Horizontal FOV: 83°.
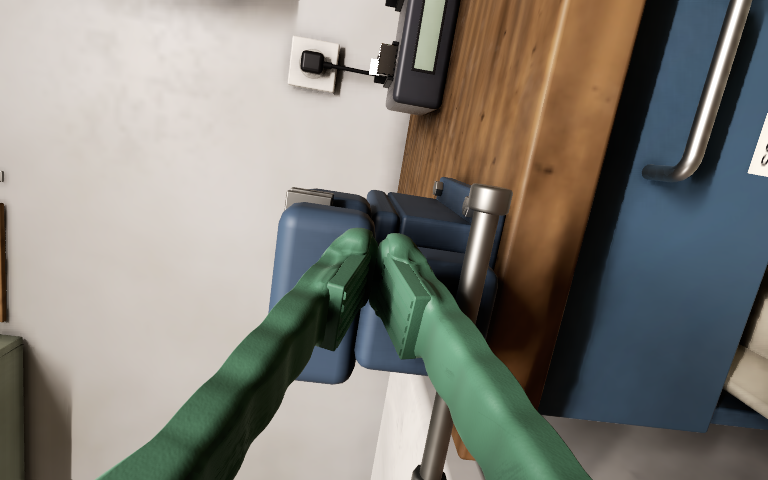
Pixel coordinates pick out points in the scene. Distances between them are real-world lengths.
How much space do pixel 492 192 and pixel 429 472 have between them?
123 mm

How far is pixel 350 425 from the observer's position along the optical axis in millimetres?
970

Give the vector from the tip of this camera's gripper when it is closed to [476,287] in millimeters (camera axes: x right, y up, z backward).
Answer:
(41, -8, 6)

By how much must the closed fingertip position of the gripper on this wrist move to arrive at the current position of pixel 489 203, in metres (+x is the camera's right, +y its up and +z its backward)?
(0.043, 0.024, 0.015)

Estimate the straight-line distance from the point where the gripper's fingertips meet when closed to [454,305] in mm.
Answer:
48

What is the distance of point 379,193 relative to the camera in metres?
0.358

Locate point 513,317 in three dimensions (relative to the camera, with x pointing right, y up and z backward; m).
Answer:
(0.077, -0.046, -0.260)

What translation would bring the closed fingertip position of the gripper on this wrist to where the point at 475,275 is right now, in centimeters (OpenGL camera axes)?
(4.0, -0.4, 0.7)

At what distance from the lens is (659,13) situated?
0.875 ft

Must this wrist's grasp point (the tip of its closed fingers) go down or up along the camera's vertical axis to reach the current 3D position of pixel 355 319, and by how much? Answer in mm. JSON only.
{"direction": "down", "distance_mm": 29}

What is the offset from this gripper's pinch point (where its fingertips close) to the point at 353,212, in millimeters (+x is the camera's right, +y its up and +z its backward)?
(-10, 24, -33)

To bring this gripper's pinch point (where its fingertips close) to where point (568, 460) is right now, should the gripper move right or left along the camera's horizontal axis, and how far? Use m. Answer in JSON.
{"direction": "right", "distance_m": 0.043}

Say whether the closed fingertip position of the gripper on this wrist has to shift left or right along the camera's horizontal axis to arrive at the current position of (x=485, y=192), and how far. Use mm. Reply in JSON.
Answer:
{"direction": "right", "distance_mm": 42}

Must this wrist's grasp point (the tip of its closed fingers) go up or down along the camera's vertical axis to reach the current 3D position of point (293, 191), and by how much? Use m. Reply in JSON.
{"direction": "up", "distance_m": 0.035}

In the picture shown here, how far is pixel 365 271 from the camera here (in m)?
0.158

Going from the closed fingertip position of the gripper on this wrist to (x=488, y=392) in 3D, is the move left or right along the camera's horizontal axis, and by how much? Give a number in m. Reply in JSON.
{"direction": "right", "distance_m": 0.030}

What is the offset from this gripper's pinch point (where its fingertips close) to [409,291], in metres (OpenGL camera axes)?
(0.013, -0.006, 0.037)

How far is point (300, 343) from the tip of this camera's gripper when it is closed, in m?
0.063
